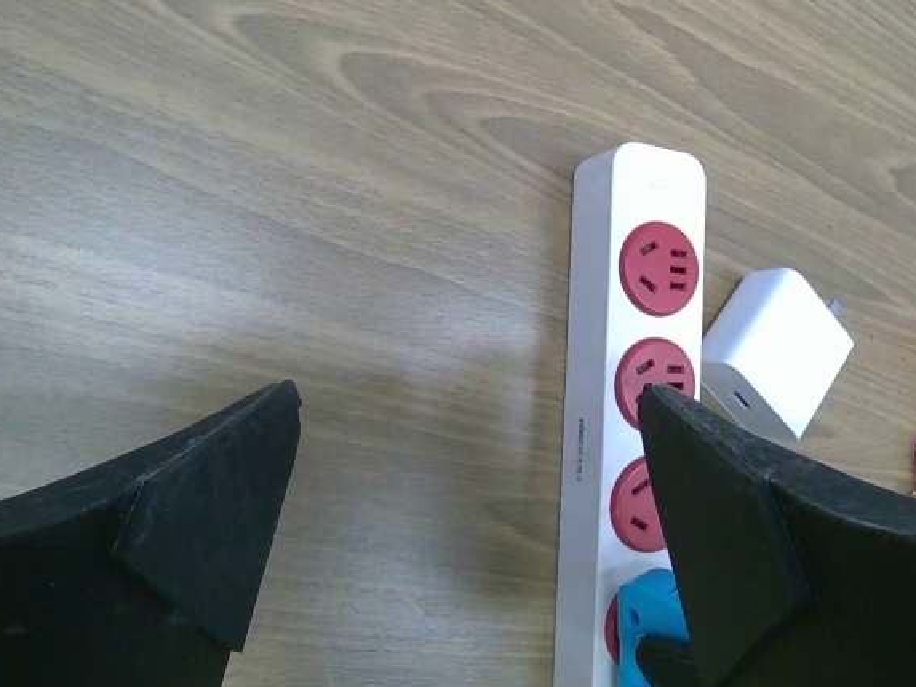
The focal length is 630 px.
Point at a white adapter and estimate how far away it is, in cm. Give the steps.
Location: (774, 347)
Opposite edges: (717, 318), (830, 386)
Size in pixels = √((830 − 717)² + (386 − 318)²) = 132 px
Real size ≈ 5.8 cm
Distance = focal length × real size ÷ size in pixels = 630 × 5.8 ÷ 132 = 27.7 cm
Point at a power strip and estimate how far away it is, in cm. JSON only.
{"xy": [640, 195], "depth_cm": 23.6}
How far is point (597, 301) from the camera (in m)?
0.237
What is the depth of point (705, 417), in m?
0.117
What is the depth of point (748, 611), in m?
0.090
